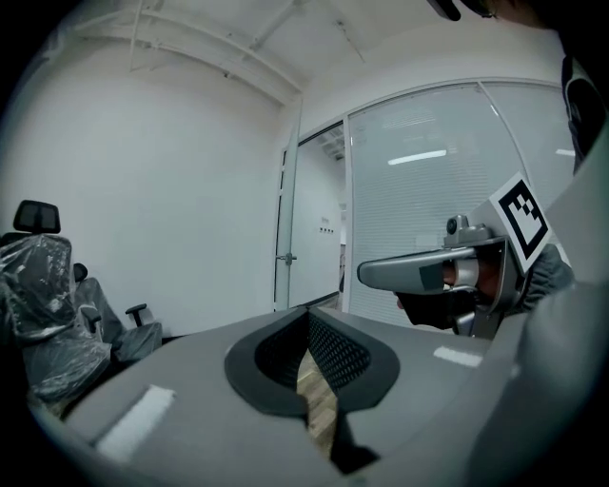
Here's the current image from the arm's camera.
1. Which one is more distant from the lens: the point at (406,157) or the point at (365,151)?
point at (365,151)
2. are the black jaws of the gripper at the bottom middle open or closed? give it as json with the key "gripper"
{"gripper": "closed"}
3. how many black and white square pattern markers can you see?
just one
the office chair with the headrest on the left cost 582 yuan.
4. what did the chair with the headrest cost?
582 yuan
5. Work out how far the small handle at (286,257) is from the camera's viewpoint. Measure in m. Round it. Leave out the unit.
0.80
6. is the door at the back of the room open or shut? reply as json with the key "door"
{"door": "open"}
